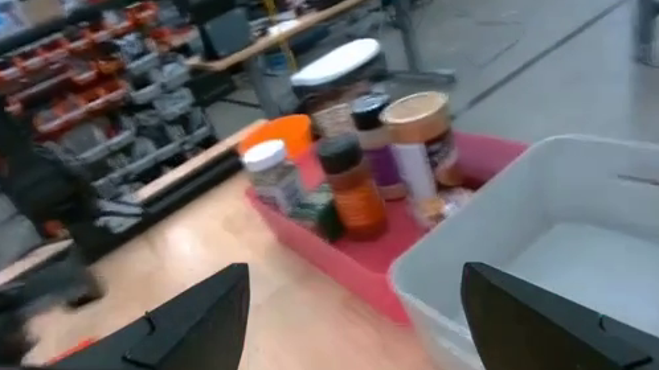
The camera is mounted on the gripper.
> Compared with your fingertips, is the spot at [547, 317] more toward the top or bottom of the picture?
Bottom
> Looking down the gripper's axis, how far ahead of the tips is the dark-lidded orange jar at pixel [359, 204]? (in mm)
Roughly 296 millimeters
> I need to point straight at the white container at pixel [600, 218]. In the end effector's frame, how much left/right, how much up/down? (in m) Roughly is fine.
Right 0.22 meters; down 0.07 meters
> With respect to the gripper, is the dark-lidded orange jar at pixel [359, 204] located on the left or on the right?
Right
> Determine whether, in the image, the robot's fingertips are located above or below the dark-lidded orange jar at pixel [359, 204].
Below
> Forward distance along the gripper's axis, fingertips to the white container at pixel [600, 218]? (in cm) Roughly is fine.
Roughly 21 centimeters
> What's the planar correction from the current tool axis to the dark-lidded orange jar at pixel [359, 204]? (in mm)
Right 34 millimeters; down 90 millimeters
